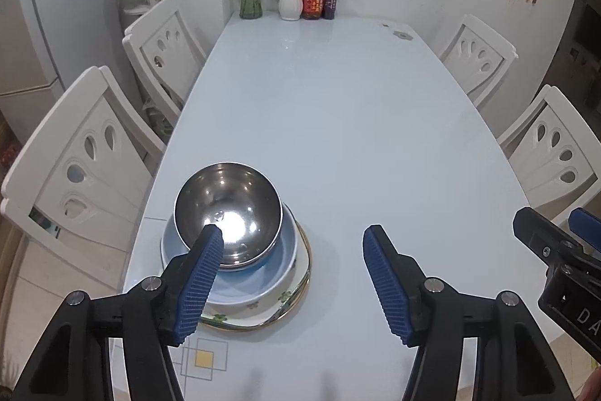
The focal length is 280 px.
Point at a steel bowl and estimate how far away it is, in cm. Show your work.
Location: (231, 195)
Endpoints: (183, 185), (275, 241)
Span in the image = √((275 − 183)² + (241 − 185)²) = 108 px
Physical span ≈ 11.5 cm
Depth = focal length × physical span ÷ span in the image = 280 × 11.5 ÷ 108 = 29.8 cm
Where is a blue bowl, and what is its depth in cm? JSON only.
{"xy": [239, 287], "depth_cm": 30.1}
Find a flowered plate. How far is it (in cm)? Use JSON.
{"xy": [274, 306], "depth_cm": 28.0}
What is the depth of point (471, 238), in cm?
37.3
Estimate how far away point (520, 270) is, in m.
0.33
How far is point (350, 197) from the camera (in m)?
0.42
